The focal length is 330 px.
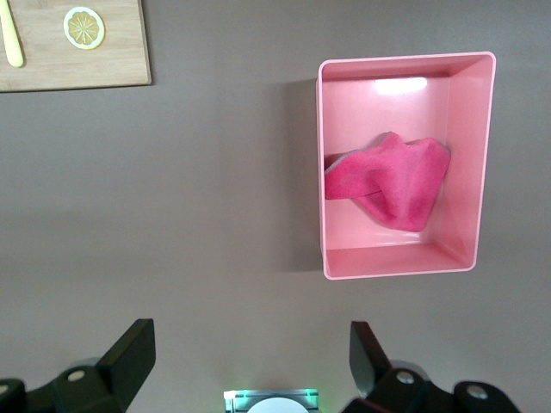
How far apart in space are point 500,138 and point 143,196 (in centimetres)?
62.9

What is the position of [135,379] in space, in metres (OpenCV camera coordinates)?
(-0.056, 0.068, 0.130)

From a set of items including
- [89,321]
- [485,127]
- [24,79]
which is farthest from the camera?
[89,321]

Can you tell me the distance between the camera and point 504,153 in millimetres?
577

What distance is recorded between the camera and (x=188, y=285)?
0.624m

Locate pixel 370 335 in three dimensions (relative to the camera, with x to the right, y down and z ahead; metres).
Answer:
(0.038, 0.051, 0.134)

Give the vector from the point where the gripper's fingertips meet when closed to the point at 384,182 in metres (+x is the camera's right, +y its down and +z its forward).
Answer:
(0.179, -0.099, 0.362)

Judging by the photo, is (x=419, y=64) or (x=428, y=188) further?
(x=428, y=188)

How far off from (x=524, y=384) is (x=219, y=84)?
0.851m

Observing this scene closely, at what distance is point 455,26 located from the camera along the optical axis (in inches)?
20.67

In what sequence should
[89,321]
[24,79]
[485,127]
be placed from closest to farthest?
[485,127] → [24,79] → [89,321]

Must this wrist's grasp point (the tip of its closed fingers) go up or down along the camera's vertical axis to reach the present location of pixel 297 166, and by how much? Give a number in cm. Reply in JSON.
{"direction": "up", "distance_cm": 13.1}

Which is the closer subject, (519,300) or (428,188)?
(428,188)

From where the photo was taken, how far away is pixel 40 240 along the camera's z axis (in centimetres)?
59.6

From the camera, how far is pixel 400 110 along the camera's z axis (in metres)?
0.556

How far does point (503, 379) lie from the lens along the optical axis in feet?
2.263

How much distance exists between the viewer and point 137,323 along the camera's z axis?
0.143 m

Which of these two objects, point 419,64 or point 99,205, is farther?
point 99,205

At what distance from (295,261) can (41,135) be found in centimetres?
48.6

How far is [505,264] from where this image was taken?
2.056ft

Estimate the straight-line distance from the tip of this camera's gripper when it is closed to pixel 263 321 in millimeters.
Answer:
509

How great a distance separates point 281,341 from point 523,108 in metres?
0.603

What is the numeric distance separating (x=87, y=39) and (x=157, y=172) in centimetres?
22.6

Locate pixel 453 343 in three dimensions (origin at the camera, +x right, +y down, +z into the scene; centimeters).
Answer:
(35.5, 27.5, 66.7)

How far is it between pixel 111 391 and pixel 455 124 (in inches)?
23.17

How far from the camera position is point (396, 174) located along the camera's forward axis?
513 mm

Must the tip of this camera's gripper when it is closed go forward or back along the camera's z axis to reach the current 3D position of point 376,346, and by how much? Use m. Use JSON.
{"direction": "back", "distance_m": 0.038}
